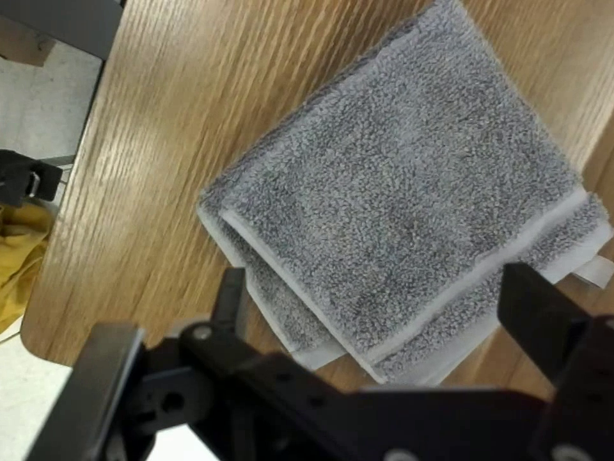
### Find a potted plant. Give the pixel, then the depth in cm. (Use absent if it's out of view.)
absent

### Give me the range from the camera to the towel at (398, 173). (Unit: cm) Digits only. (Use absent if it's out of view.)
24.1

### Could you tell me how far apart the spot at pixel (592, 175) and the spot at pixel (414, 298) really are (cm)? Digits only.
14.2

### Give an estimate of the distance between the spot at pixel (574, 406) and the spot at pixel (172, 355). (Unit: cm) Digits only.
8.3

